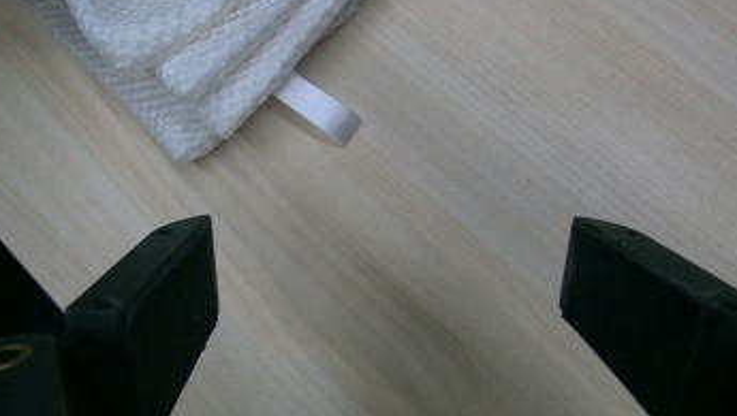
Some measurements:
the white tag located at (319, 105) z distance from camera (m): 0.150
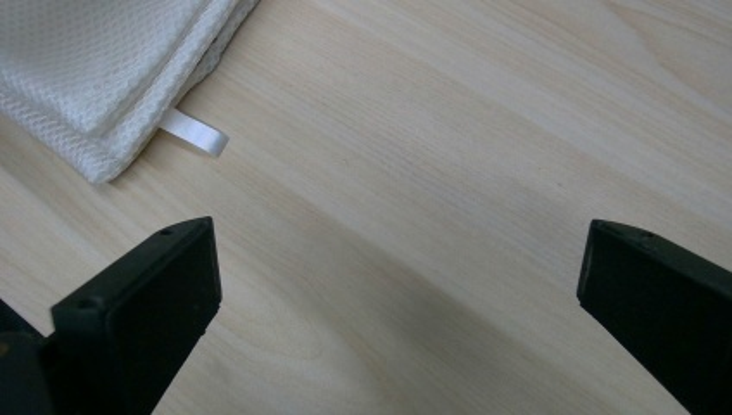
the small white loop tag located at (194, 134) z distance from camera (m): 0.168
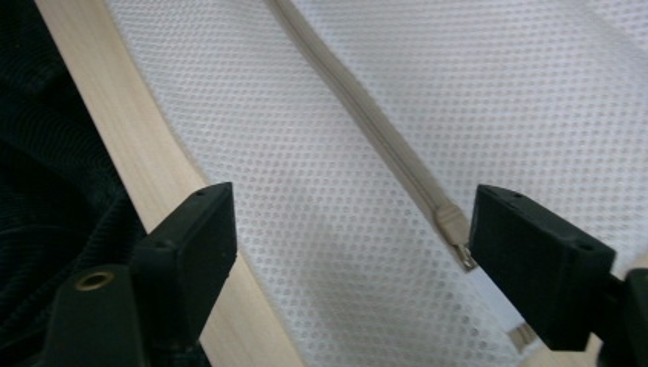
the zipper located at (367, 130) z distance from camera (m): 0.155
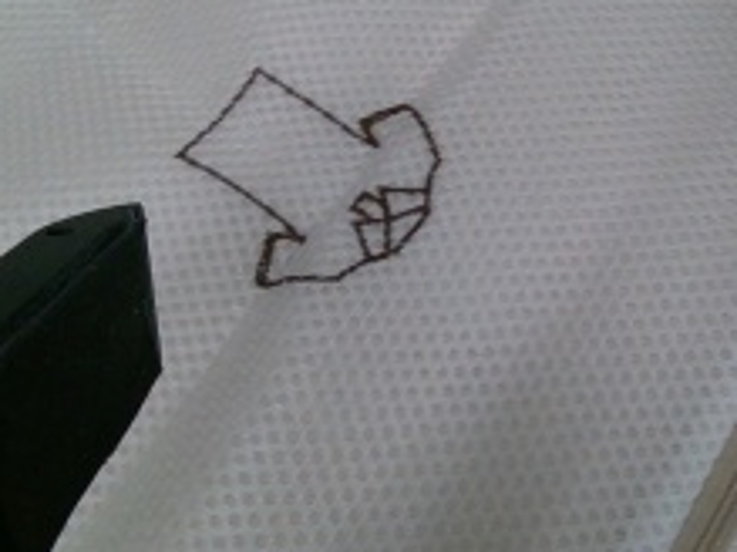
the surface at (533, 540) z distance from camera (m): 0.161
